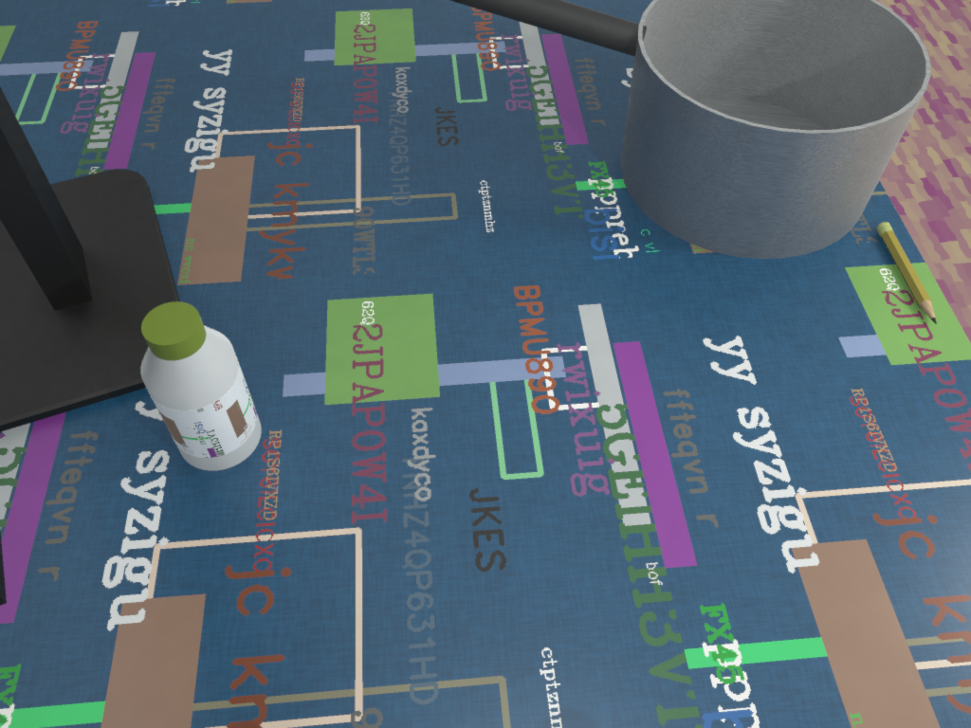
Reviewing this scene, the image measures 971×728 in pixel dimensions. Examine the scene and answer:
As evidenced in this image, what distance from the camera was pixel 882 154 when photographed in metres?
0.581

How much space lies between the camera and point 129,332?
57.4 cm

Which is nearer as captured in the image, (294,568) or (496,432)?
(294,568)

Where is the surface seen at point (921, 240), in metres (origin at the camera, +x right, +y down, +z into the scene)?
(0.967, -0.275, 1.907)

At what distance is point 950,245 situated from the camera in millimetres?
1897

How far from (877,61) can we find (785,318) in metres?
0.222

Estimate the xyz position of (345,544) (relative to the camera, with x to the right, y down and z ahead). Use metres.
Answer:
(-0.080, 0.103, 0.492)

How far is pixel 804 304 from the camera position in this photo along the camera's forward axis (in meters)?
0.606

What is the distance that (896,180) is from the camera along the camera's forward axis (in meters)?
2.029

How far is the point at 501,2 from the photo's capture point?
2.003ft

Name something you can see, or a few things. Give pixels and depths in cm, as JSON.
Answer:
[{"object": "pencil", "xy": [906, 269], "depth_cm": 61.6}]

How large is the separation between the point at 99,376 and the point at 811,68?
590 millimetres

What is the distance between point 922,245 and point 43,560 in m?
1.900

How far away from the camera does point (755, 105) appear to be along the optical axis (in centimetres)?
74.0

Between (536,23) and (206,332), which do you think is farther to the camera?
(536,23)

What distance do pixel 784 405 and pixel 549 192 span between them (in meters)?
0.247

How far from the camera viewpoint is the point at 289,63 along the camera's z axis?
781 millimetres

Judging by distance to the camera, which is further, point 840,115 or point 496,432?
point 840,115
